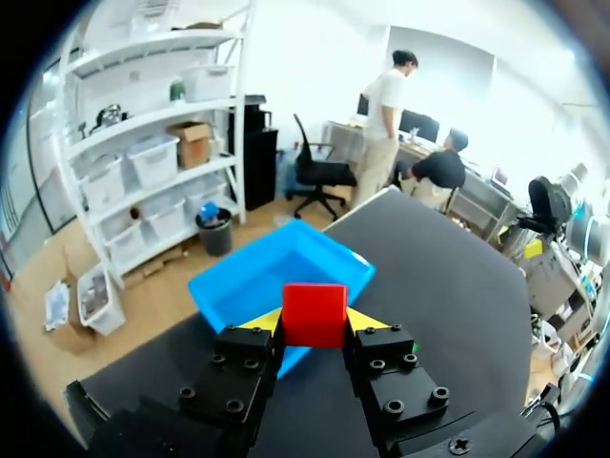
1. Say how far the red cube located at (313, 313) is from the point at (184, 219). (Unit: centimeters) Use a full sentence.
Between the red cube located at (313, 313) and the point at (184, 219), the distance is 136.3 centimetres.
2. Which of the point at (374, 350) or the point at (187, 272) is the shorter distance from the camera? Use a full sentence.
Of the point at (374, 350) and the point at (187, 272), the one in front from the camera's view is the point at (374, 350).
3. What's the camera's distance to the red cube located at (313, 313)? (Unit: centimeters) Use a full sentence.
From the viewpoint of this photo, the red cube located at (313, 313) is 10.0 centimetres away.
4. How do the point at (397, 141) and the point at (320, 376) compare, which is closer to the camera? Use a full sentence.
Of the point at (397, 141) and the point at (320, 376), the camera is closer to the point at (320, 376).
